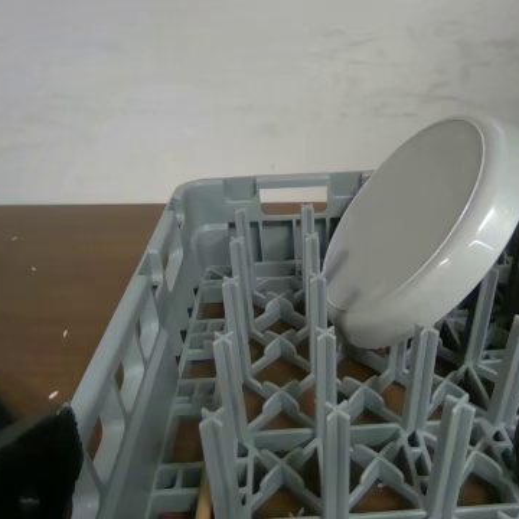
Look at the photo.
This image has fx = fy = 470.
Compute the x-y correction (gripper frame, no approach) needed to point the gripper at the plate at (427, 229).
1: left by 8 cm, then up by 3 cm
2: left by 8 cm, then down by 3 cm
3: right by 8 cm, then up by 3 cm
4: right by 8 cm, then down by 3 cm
4: right by 8 cm, then down by 3 cm
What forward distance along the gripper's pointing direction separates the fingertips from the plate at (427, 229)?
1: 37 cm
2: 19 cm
2: 19 cm
